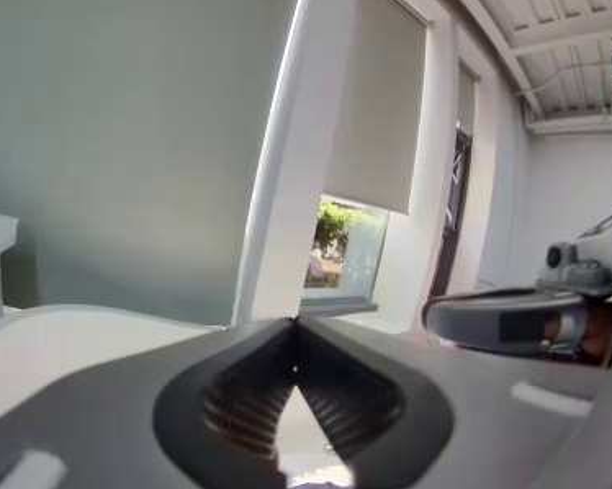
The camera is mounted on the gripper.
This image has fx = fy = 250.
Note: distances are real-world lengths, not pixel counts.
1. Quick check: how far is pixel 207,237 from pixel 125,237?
0.296 m.
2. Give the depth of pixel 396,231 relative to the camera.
1.579 m.
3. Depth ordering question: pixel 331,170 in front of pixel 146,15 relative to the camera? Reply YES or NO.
NO.
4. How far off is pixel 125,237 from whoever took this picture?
0.732 m.
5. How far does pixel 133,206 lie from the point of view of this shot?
0.723 m.
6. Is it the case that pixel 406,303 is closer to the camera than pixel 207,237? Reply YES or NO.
NO.
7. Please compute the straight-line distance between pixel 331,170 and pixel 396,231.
0.725 m.
